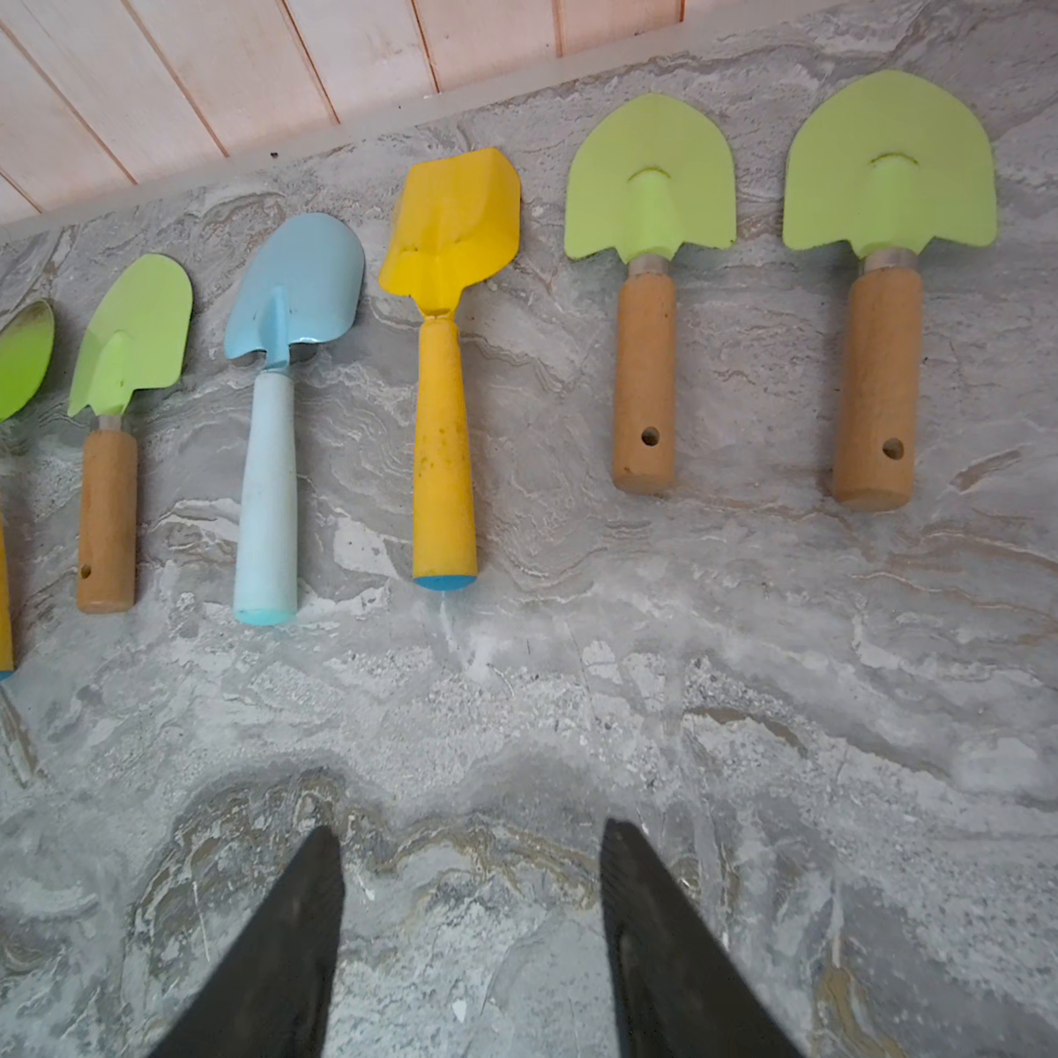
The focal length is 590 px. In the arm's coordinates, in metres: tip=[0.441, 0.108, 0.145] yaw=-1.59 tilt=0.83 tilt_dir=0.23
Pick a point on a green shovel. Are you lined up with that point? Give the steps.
Green shovel: at (891, 160)
Going straight down, the gripper lands at: (572, 794)
Error right in the image ≈ 0.139 m
Error up in the image ≈ 0.223 m
Image right, in the arm's axes = (cos(yaw), sin(yaw)) = (cos(-1.59), sin(-1.59)) = (-0.019, -1.000)
Image up, in the arm's axes = (-sin(yaw), cos(yaw)) = (1.000, -0.019)
Move = error right · image right + error up · image up = 0.139 · (-0.019, -1.000) + 0.223 · (1.000, -0.019) = (0.220, -0.143) m
New position = tip + move = (0.441, 0.108) + (0.220, -0.143) = (0.661, -0.035) m
Distance to move = √(0.220² + (-0.143)²) = 0.262 m
Lined up (within 0.02 m)? 0.262 ≥ 0.02, so no
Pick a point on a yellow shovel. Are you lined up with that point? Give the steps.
Yellow shovel: at (456, 218)
Going straight down, the gripper lands at: (572, 794)
Error right in the image ≈ -0.038 m
Error up in the image ≈ 0.220 m
Image right, in the arm's axes = (cos(yaw), sin(yaw)) = (cos(-1.59), sin(-1.59)) = (-0.019, -1.000)
Image up, in the arm's axes = (-sin(yaw), cos(yaw)) = (1.000, -0.019)
Move = error right · image right + error up · image up = -0.038 · (-0.019, -1.000) + 0.220 · (1.000, -0.019) = (0.221, 0.034) m
New position = tip + move = (0.441, 0.108) + (0.221, 0.034) = (0.662, 0.142) m
Distance to move = √(0.221² + 0.034²) = 0.224 m
Lined up (within 0.02 m)? 0.224 ≥ 0.02, so no
